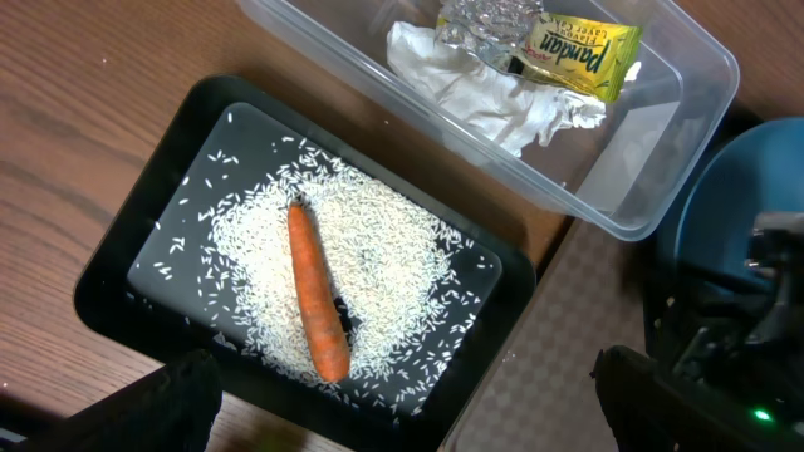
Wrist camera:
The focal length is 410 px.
Between the black rice tray near (160, 289) and the orange carrot, the bigger one in real life is the black rice tray.
Moving the orange carrot over to the black rice tray near (160, 289) requires a horizontal shift in the frame to the left.
